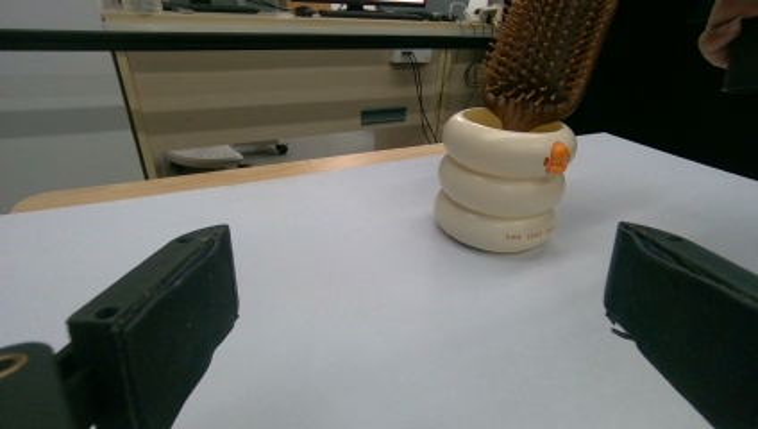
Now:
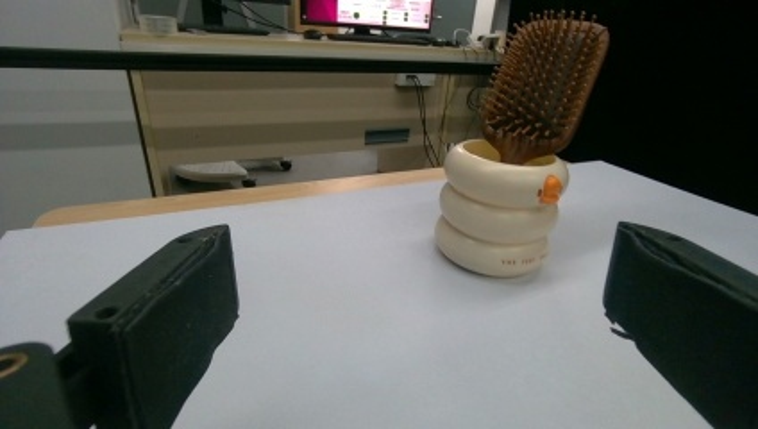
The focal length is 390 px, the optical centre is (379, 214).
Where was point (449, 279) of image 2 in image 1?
[450, 257]
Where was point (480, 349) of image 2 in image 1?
[484, 329]
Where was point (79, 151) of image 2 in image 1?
[67, 138]
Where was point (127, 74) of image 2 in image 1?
[113, 56]
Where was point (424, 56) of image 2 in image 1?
[420, 31]
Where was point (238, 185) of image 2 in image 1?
[233, 168]
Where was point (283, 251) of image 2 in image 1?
[274, 231]
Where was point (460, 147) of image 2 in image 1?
[459, 115]
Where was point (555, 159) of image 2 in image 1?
[561, 126]
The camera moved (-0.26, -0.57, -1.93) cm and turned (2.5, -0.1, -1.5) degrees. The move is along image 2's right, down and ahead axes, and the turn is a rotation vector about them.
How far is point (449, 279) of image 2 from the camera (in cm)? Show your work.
Match in image 1: (450, 257)
Lens distortion: small
Without the rotation = (450, 257) rotated by (-2.5, 0.1, 1.5) degrees = (450, 276)
Shift in y = 276 - 279 = -3 px, too small to triangulate
Depth ~ 32.6 cm
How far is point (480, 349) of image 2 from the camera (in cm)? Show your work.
Match in image 1: (484, 329)
Lens distortion: small
Without the rotation = (484, 329) rotated by (-2.5, 0.1, 1.5) degrees = (483, 351)
Shift in x = 483 - 480 = 3 px, too small to triangulate
Depth ~ 25.5 cm
